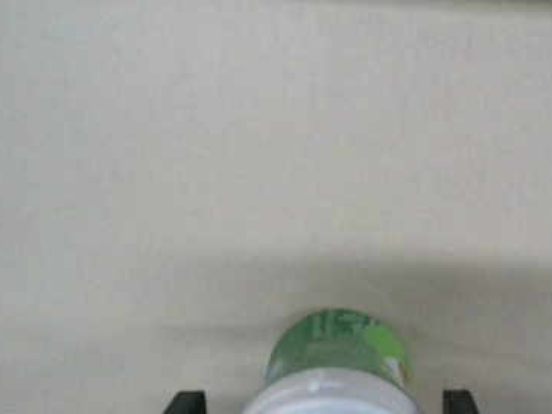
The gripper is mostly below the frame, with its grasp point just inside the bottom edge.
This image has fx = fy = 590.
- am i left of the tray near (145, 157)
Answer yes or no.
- no
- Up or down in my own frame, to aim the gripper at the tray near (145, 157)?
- up
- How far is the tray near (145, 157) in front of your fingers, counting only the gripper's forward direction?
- 6.2 cm
